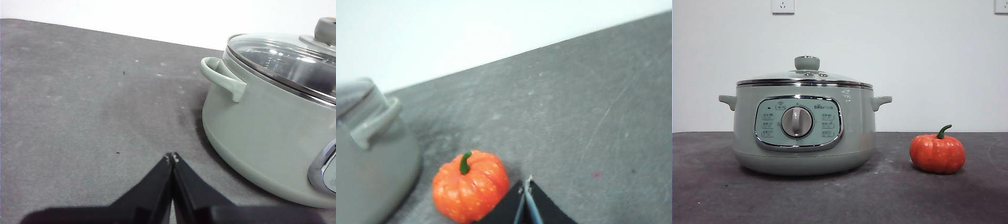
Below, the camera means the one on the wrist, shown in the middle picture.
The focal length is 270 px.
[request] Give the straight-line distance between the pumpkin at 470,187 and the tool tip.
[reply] approximately 14.5 cm
